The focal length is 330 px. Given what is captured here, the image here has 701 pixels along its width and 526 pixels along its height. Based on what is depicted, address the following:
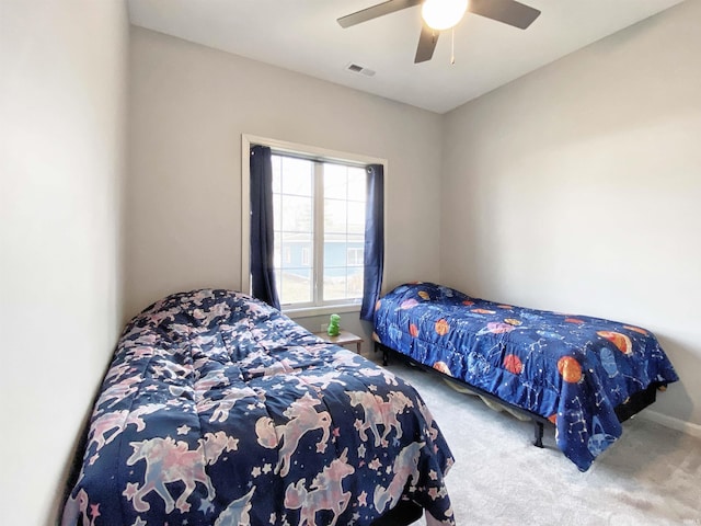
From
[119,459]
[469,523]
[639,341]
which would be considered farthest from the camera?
[639,341]

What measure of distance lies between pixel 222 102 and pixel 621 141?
10.6 feet

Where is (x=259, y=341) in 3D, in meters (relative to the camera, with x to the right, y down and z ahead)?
(-0.54, 0.46, 1.92)

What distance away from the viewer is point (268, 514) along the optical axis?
3.22 ft

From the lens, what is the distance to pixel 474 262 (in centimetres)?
366

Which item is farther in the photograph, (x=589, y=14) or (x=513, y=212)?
(x=513, y=212)

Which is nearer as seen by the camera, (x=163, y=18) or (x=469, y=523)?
(x=469, y=523)

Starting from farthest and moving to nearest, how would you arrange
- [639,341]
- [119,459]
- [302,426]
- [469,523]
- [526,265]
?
[526,265] → [639,341] → [469,523] → [302,426] → [119,459]

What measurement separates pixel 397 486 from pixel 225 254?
2.24 metres

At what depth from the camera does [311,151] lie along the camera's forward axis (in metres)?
3.14

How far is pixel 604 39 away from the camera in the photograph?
2572mm

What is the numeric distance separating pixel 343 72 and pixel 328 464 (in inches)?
124

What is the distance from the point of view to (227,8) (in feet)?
7.44

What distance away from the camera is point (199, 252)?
2744mm

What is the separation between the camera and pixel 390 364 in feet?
11.4

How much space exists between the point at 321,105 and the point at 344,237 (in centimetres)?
132

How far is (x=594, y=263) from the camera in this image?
2.67m

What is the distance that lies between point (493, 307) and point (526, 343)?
3.36 feet

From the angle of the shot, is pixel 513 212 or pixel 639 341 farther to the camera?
pixel 513 212

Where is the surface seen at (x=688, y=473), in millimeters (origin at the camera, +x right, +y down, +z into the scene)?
(1858, 1159, 1801)

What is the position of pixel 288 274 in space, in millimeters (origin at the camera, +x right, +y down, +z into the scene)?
(-605, 112, 3203)

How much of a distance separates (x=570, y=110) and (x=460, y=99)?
116 cm

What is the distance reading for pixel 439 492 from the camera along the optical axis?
1.24 metres
